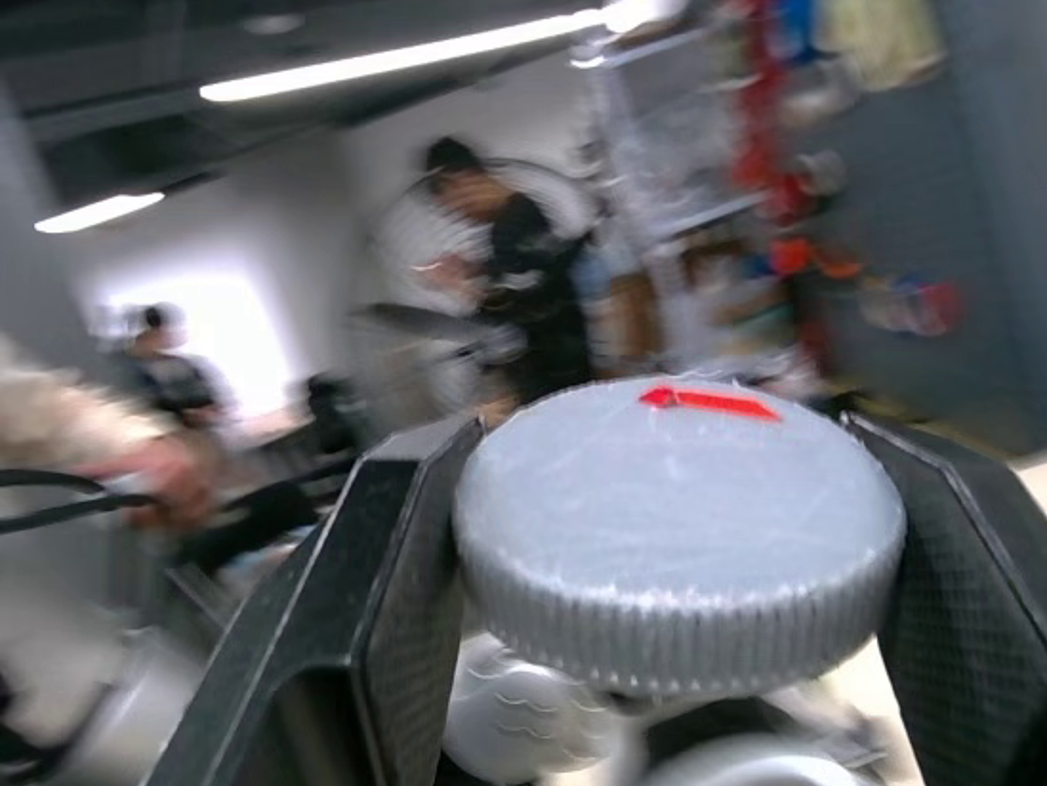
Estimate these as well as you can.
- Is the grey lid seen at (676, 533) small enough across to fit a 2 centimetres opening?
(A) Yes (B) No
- (B) No
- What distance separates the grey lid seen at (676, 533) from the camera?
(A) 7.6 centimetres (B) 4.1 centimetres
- (A) 7.6 centimetres
